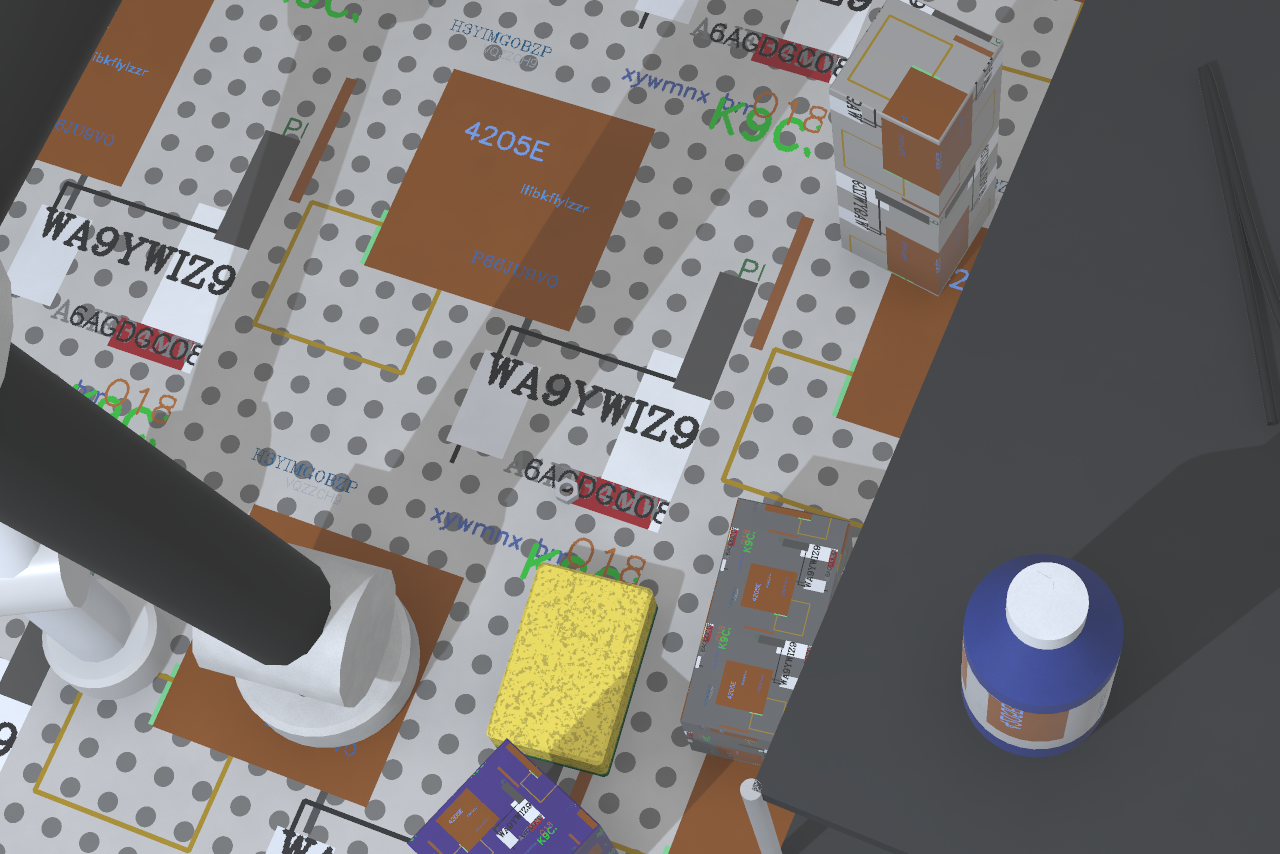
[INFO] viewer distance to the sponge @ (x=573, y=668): 1.36 m
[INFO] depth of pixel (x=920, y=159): 1.29 m
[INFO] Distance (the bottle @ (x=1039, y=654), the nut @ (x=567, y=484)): 0.56 m
